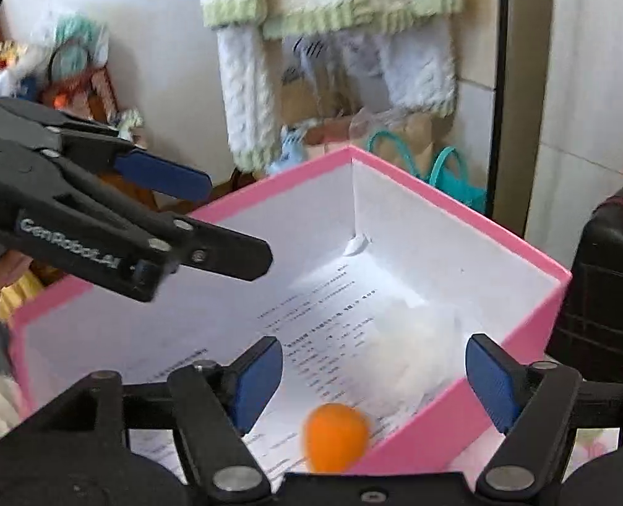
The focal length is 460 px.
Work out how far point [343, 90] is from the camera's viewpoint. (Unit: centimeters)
roughly 150.1 centimeters
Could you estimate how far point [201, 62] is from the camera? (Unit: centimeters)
roughly 138.1 centimeters
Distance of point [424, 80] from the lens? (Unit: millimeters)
roughly 1071 millimeters
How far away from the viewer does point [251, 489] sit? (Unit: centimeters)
roughly 5.7 centimeters
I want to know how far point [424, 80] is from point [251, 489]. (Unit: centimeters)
roughly 115.1 centimeters
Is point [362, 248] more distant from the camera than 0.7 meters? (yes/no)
no
